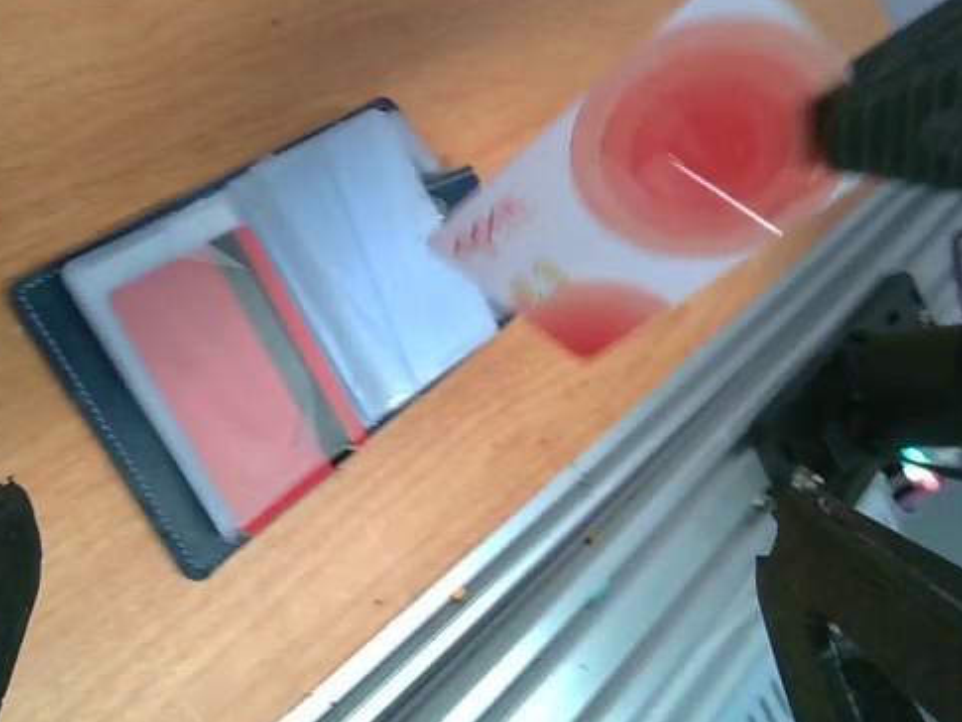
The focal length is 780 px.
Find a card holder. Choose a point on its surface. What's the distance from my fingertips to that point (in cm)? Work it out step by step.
Where the fingertips would meet: at (397, 531), depth ≈ 9.5 cm
Card holder: at (207, 520), depth ≈ 23.2 cm
Forward = object depth − fingertip depth = 23.2 − 9.5 = 13.7 cm
Right of the fingertips ≈ -5.6 cm
Down from the fingertips ≈ 4.5 cm
Total distance = √(forward² + right² + down²) = √(13.7² + (-5.6)² + 4.5²) = 15.5 cm
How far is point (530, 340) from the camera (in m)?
0.321
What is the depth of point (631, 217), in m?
0.160
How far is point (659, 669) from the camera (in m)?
0.317
